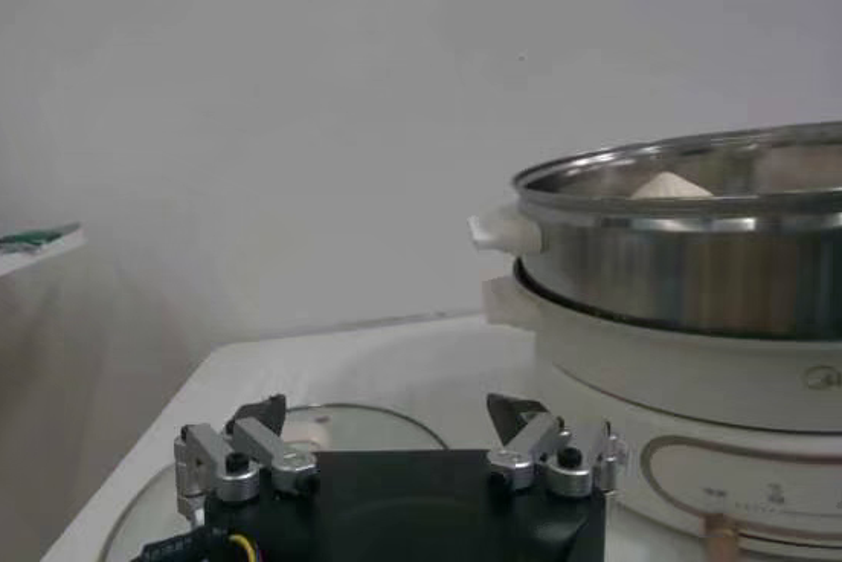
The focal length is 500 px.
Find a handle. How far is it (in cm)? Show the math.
Position in the image: (504, 231)
Endpoints: (472, 237), (538, 226)
Size in pixels = sqrt((538 - 472)**2 + (237 - 226)**2) = 67 px
True size ~ 4.4 cm
Distance = focal length * true size / size in pixels = 500 * 4.4 / 67 = 32.8 cm
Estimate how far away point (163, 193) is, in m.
0.702
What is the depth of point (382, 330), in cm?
70.8
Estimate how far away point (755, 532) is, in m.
0.279
